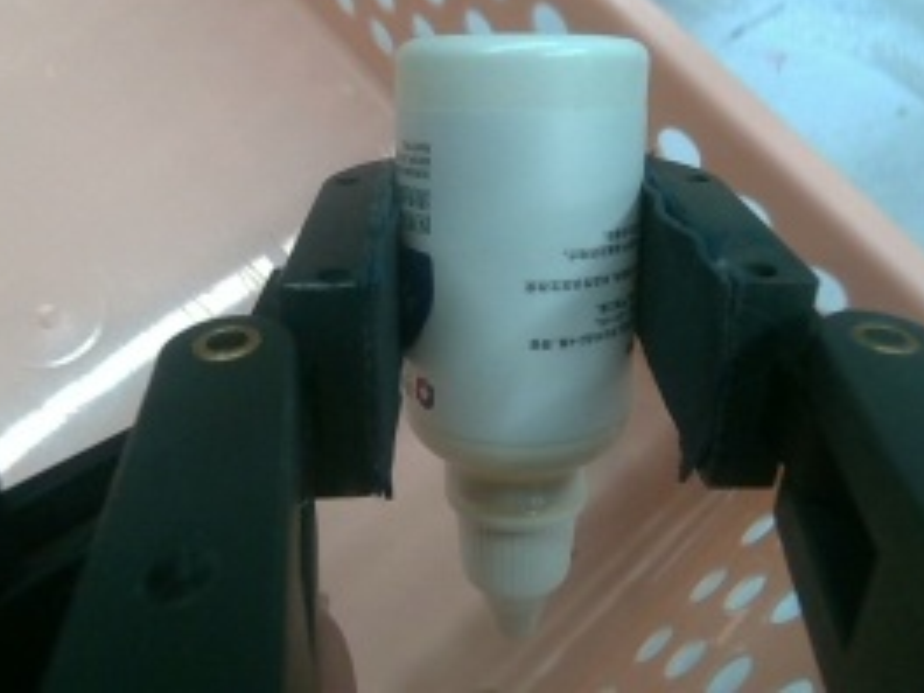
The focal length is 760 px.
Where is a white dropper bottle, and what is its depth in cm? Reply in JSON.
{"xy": [519, 106], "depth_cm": 9.1}
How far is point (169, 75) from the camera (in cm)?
19.2
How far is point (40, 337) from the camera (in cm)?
16.7
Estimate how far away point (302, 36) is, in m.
0.199
